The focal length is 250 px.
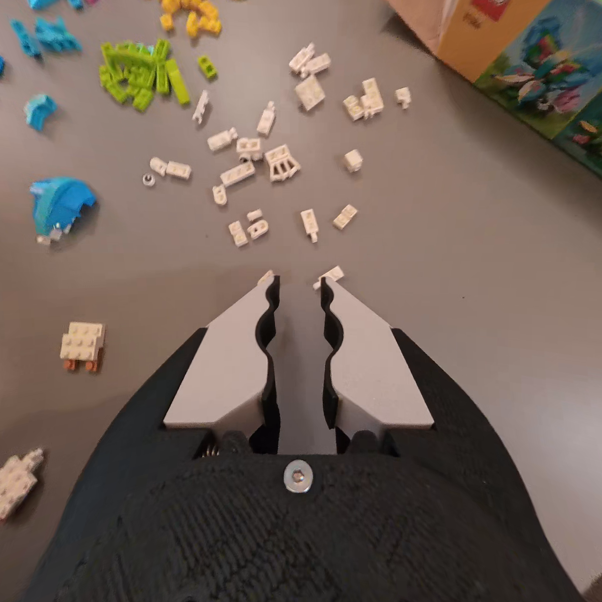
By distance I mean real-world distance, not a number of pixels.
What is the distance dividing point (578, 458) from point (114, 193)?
355mm

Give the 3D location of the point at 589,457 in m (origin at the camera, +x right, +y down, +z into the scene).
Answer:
(0.172, 0.094, 0.151)

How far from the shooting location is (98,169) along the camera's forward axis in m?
0.193

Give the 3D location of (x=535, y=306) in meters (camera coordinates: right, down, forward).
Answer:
(0.152, 0.003, 0.163)

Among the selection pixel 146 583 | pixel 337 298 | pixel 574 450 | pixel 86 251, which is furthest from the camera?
pixel 86 251

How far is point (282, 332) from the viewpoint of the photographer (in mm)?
172

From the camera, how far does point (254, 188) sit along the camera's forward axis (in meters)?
0.184

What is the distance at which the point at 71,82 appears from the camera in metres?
0.203

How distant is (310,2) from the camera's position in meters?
0.197

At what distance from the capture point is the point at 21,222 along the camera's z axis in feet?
0.632

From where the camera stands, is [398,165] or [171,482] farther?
[398,165]

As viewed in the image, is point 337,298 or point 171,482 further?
point 337,298

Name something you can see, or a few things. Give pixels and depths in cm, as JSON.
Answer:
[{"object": "colourful box", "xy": [521, 65], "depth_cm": 15.4}]

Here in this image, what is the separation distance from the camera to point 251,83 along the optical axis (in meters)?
0.193

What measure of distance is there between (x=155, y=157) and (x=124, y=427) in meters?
0.201

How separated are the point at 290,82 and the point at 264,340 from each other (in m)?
0.201

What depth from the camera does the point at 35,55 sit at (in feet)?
0.676

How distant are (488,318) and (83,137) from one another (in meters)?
0.324
